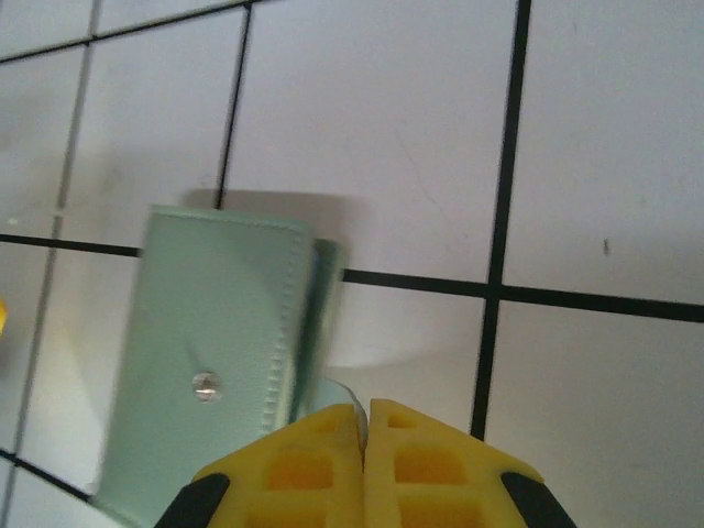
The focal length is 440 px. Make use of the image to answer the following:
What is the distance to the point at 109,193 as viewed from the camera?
7.41 inches

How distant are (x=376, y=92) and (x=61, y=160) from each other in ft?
0.543

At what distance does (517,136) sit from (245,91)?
9.9 cm

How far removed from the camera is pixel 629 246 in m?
0.100

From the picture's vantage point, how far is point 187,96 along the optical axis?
173 mm

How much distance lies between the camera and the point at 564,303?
10.5 centimetres

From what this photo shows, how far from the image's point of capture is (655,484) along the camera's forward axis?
0.093 meters

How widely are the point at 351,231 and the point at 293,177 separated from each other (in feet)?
0.098

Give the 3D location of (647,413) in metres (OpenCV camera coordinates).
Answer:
(0.065, 0.032, 0.095)

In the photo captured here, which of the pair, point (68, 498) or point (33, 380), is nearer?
point (68, 498)

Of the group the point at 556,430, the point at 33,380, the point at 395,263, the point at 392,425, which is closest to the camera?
the point at 392,425

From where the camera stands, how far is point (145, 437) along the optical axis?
137 millimetres

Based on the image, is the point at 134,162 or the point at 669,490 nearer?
the point at 669,490

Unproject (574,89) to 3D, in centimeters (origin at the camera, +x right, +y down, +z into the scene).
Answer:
(5.7, -4.5, 10.9)

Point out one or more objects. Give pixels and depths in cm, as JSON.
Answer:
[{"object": "small metal snap stud", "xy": [202, 383], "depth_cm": 12.8}]

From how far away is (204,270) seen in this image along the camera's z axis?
0.438ft

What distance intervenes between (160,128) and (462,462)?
171 millimetres

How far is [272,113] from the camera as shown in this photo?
0.500 feet
